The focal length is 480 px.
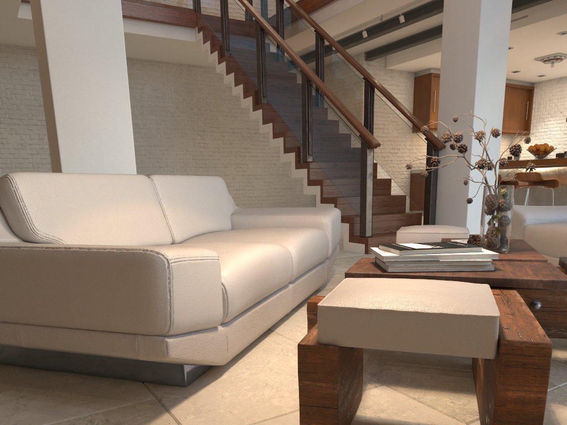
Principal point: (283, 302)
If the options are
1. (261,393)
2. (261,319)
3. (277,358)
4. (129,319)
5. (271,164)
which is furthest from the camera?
(271,164)

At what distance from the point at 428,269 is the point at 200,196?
5.78 feet

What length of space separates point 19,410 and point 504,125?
11.7m

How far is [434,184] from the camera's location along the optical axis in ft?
16.8

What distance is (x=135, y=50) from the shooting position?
7843 mm

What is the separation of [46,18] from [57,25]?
0.06 meters

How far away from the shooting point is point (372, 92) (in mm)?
5684

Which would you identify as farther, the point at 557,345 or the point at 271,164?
the point at 271,164

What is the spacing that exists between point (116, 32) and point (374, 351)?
97.2 inches

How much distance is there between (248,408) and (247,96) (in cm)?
569

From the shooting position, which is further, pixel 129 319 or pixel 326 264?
pixel 326 264

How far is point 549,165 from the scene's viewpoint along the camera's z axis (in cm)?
587

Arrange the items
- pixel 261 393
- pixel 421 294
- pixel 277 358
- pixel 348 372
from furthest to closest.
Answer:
1. pixel 277 358
2. pixel 261 393
3. pixel 348 372
4. pixel 421 294

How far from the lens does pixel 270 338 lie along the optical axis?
2214mm

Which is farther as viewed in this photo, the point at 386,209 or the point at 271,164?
the point at 271,164

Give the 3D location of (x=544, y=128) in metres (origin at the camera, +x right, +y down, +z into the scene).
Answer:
(5.91, -3.94, 10.93)

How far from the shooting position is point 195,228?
2.82 m

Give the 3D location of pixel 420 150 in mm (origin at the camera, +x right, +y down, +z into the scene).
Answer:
(1476, -1635, 5201)

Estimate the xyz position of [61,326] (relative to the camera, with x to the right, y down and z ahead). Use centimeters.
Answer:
(-69, 7, 149)

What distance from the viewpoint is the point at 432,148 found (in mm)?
5012

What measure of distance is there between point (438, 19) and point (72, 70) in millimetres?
6339

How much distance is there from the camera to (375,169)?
5867 millimetres

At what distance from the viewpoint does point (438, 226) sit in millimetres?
2883
